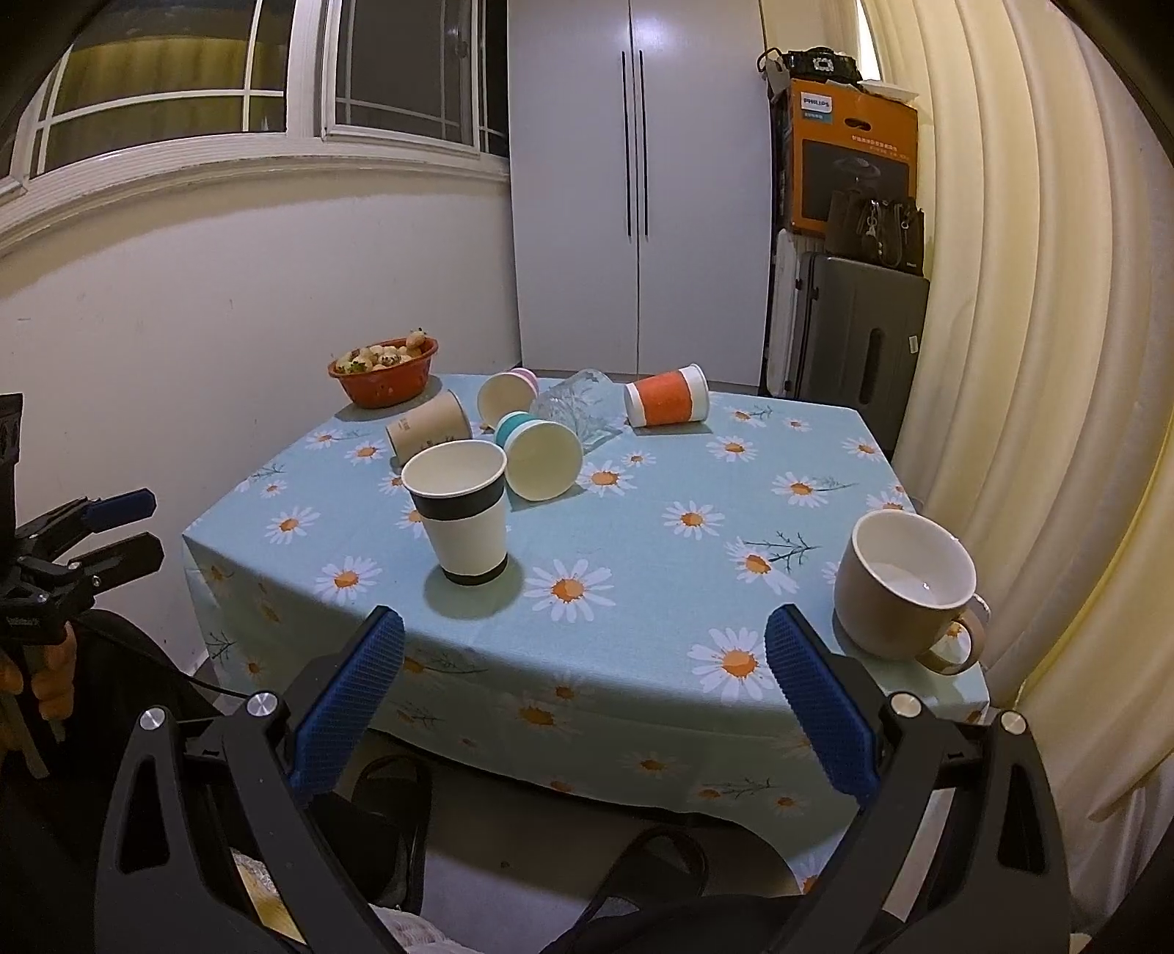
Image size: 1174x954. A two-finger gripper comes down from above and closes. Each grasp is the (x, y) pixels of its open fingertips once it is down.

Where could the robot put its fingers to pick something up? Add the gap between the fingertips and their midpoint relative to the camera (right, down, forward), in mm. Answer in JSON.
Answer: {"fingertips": [[402, 517], [521, 491]], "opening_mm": 90, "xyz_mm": [-87, 12, 320]}

